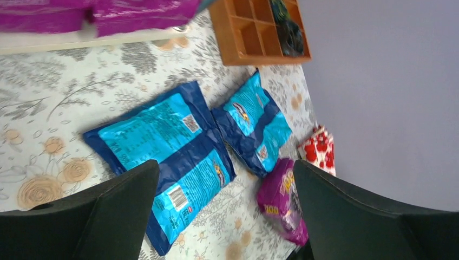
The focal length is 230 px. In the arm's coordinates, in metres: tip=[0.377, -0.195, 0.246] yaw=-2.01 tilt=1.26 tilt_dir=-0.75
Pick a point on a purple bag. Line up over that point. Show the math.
Purple bag: pixel (277, 200)
Going straight down, the gripper lands at: (109, 179)
Offset right in the picture ≈ 0.303 m
Offset up in the picture ≈ -0.028 m
Picture right, in the arm's axes = (cos(yaw), sin(yaw)) = (cos(-2.01), sin(-2.01)) = (-0.425, -0.905)
Picture up, in the arm's axes = (-sin(yaw), cos(yaw)) = (0.905, -0.425)
Move = offset right × picture right + offset up × picture up = 0.303 × (-0.425, -0.905) + (-0.028) × (0.905, -0.425) = (-0.154, -0.262) m
New position = tip + move = (0.377, -0.195) + (-0.154, -0.262) = (0.223, -0.457) m
Distance to move = √((-0.154)² + (-0.262)²) = 0.304 m
Lined up already (within 0.02 m)? 0.304 ≥ 0.02, so no
